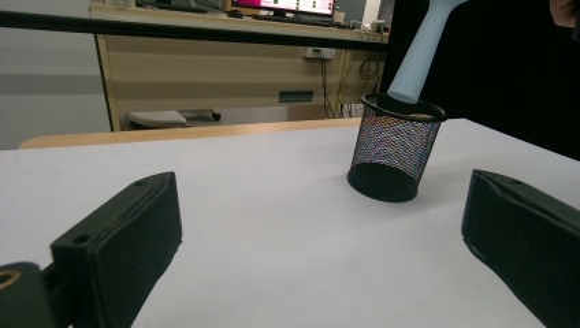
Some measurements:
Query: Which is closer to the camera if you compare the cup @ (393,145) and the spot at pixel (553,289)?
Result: The spot at pixel (553,289)
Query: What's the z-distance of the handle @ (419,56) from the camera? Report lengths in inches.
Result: About 11.4 inches
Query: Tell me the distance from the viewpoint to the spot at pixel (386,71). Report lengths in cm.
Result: About 144.0 centimeters
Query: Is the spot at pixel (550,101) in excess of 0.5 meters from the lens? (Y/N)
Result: Y
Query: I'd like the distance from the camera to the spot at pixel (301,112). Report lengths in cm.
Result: About 203.5 centimeters
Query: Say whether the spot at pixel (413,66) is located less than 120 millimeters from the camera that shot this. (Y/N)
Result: N
